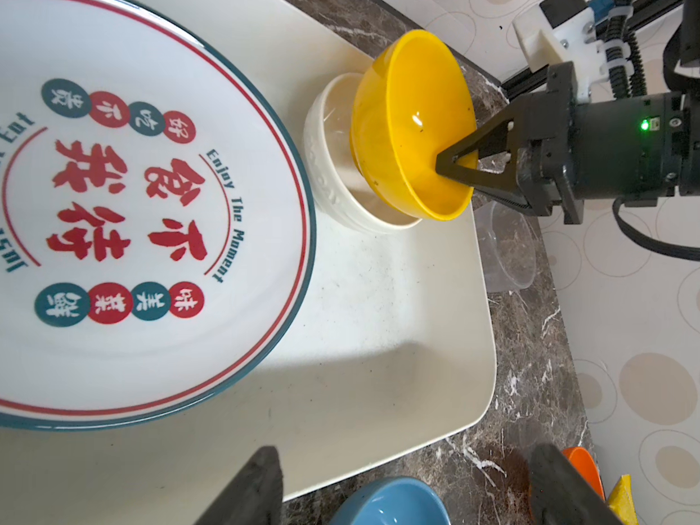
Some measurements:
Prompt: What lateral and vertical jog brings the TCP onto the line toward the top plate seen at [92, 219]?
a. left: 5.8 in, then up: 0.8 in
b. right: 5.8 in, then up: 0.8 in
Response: a

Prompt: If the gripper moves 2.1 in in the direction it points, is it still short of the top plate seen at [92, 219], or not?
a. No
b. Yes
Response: b

